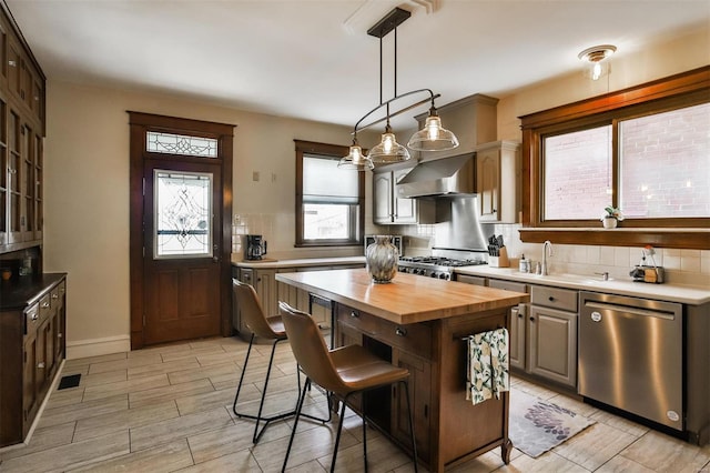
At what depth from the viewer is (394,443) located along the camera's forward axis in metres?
2.35

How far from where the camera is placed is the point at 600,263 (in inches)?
135

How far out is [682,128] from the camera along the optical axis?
302cm

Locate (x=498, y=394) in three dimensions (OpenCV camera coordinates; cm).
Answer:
(79, 87, 214)

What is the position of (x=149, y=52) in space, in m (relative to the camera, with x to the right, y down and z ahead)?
(-1.72, -1.53, 3.26)

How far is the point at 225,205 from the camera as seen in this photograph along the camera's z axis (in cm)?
477

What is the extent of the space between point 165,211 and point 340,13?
9.92 feet

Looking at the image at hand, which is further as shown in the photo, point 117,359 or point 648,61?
point 117,359

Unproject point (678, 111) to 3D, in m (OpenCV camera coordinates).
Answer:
(2.51, -0.97, 3.03)

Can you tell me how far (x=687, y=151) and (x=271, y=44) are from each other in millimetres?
3336

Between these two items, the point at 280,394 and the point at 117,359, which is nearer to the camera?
the point at 280,394

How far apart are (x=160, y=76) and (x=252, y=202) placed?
1.74 meters

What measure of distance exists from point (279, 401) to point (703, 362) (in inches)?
114

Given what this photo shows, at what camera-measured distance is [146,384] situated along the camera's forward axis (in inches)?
133

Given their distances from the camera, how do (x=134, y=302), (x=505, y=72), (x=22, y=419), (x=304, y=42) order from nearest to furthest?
1. (x=22, y=419)
2. (x=304, y=42)
3. (x=505, y=72)
4. (x=134, y=302)

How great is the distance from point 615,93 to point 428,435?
3151mm

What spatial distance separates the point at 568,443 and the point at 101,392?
3.50 metres

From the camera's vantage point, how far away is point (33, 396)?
8.68ft

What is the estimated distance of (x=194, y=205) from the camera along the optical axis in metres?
4.64

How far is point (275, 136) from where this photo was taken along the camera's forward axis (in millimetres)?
5133

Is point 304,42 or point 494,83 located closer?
point 304,42

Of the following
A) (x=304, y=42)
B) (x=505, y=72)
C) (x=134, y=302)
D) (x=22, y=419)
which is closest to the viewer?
(x=22, y=419)

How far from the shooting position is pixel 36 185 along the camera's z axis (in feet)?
11.6
